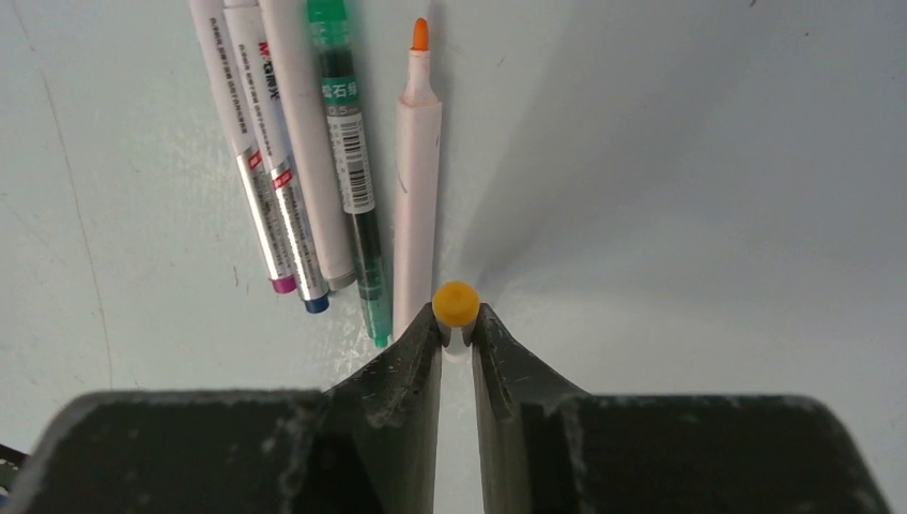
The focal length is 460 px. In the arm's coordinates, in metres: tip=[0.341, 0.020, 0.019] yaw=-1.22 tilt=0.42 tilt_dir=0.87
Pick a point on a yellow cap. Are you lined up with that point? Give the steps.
Yellow cap: pixel (455, 302)
Going straight down, the gripper lands at: (463, 291)
Error right in the picture ≈ 0.004 m
Error up in the picture ≈ 0.017 m, ignoring height (the point only appears below the landing spot because of the viewpoint)
Picture right, in the arm's axes = (cos(yaw), sin(yaw)) = (cos(-1.22), sin(-1.22)) = (0.344, -0.939)
Picture up, in the arm's axes = (-sin(yaw), cos(yaw)) = (0.939, 0.344)
Move = error right * picture right + error up * picture up = 0.004 * (0.344, -0.939) + 0.017 * (0.939, 0.344) = (0.017, 0.002) m
Goal = tip + move = (0.341, 0.020) + (0.017, 0.002) = (0.358, 0.022) m
Distance to move = sqrt(0.017^2 + 0.002^2) = 0.017 m
Lined up (within 0.02 m)? 0.017 < 0.02, so yes
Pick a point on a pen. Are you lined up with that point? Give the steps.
Pen: pixel (417, 104)
Going straight down, the gripper lands at: (463, 291)
Error right in the picture ≈ -0.010 m
Error up in the picture ≈ 0.064 m
Picture right, in the arm's axes = (cos(yaw), sin(yaw)) = (cos(-1.22), sin(-1.22)) = (0.344, -0.939)
Picture up, in the arm's axes = (-sin(yaw), cos(yaw)) = (0.939, 0.344)
Move = error right * picture right + error up * picture up = -0.010 * (0.344, -0.939) + 0.064 * (0.939, 0.344) = (0.057, 0.031) m
Goal = tip + move = (0.341, 0.020) + (0.057, 0.031) = (0.398, 0.051) m
Distance to move = sqrt(0.057^2 + 0.031^2) = 0.065 m
Lined up (within 0.02 m)? 0.065 >= 0.02, so no
